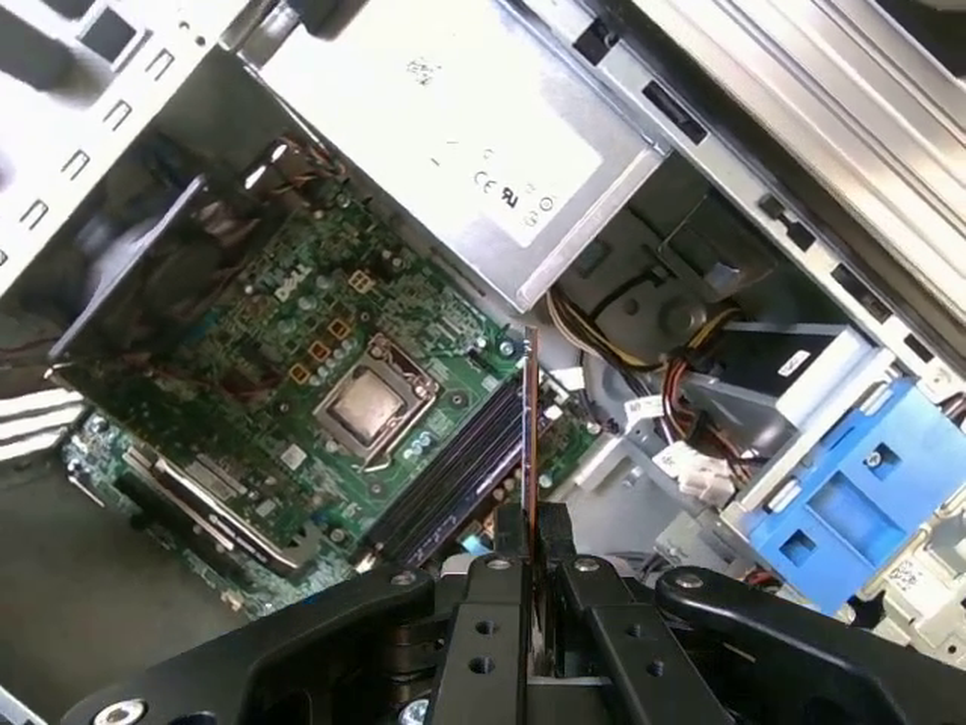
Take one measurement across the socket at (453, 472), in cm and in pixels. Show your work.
Real size ≈ 3.9 cm
Edges: (436, 457), (482, 499)
Size in pixels = √((482 − 436)² + (499 − 457)²) = 62 px
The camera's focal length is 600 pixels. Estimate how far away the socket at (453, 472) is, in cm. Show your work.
Distance from the camera = focal length × real size ÷ size in pixels = 600 × 3.9 ÷ 62 = 37.7 cm
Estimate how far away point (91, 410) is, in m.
0.366
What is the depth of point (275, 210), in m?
0.285
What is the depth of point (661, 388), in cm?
33.9
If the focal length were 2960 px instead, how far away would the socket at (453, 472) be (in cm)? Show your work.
Distance from the camera = focal length × real size ÷ size in pixels = 2960 × 3.9 ÷ 62 = 186.2 cm
